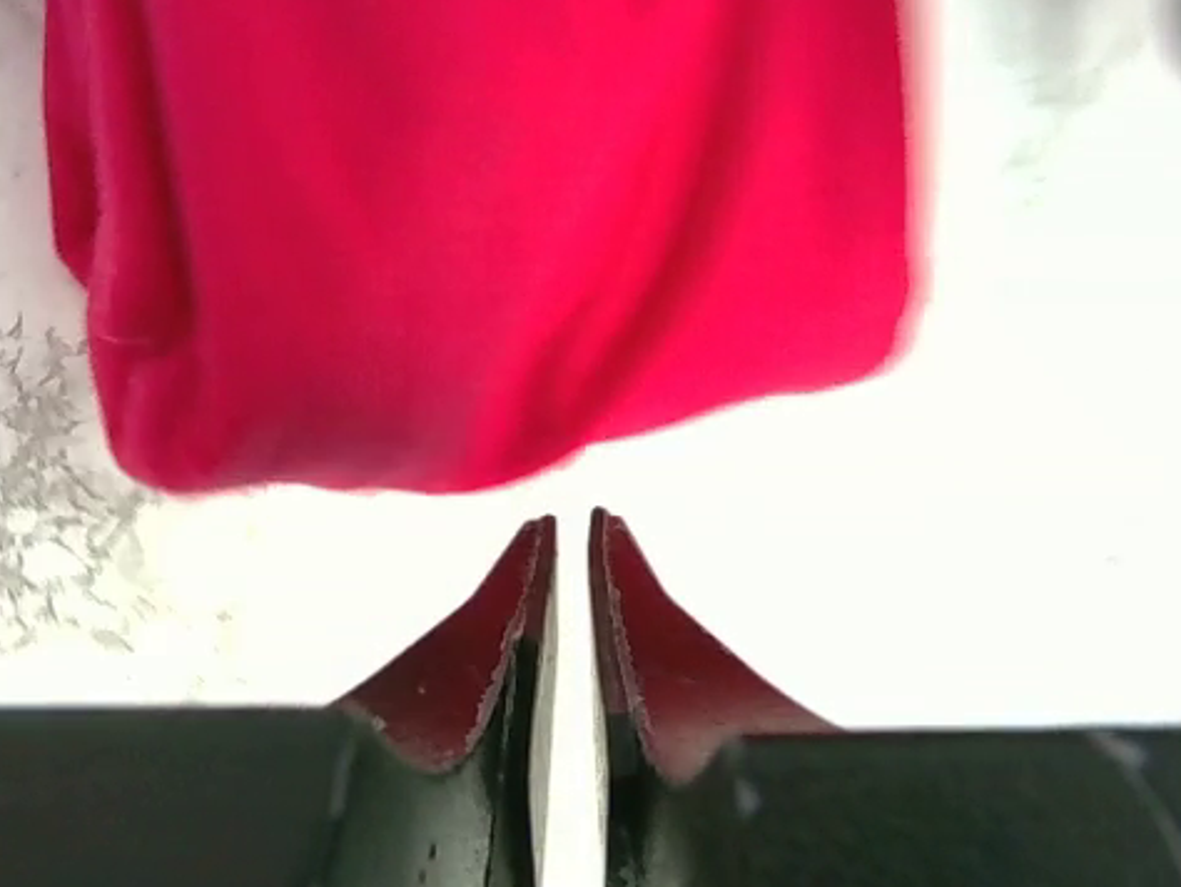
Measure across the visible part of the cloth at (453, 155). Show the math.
Real size ~ 14.3 cm
Endpoints: (51, 155), (903, 155)
Size in the image = 903 - 51 = 852 px
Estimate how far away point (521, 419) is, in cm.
15.6
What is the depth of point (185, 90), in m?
0.119
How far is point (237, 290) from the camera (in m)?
0.126
